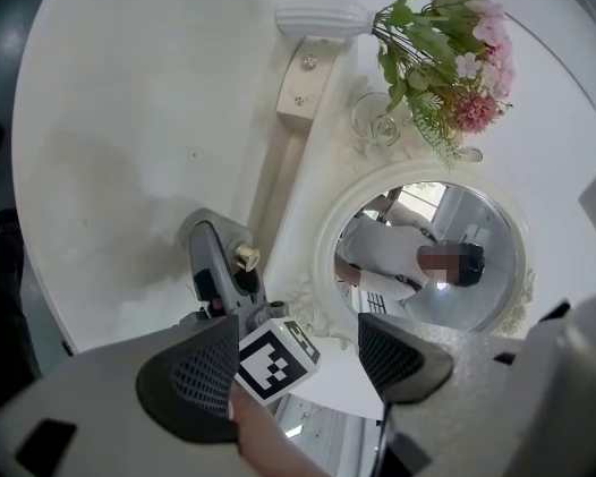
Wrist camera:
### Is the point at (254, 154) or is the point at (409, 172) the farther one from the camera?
the point at (409, 172)

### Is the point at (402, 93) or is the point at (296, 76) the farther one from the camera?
the point at (296, 76)

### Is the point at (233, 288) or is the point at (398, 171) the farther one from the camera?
the point at (398, 171)

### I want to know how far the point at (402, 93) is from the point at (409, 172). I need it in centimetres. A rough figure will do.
~18 cm

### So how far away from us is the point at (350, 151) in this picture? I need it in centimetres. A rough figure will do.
~32 cm

